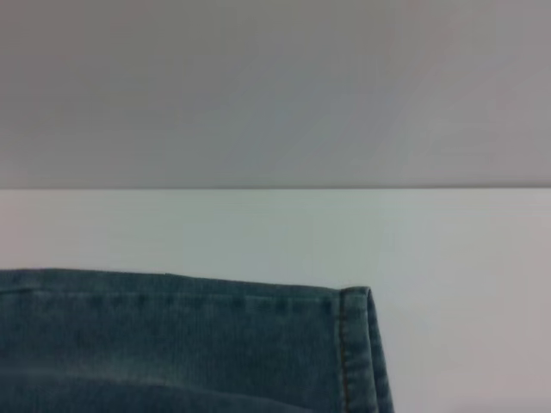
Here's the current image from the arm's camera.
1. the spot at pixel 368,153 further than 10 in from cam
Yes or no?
Yes.
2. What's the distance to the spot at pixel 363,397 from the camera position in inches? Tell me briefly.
Roughly 12.3 in.
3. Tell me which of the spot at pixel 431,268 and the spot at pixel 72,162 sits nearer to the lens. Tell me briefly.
The spot at pixel 431,268 is nearer.
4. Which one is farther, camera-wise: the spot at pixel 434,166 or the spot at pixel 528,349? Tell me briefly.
The spot at pixel 434,166 is the farther one.
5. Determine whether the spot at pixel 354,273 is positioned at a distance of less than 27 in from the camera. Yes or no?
Yes.
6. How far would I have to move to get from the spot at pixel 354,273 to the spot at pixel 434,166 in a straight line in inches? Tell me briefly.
Just about 4.2 in.
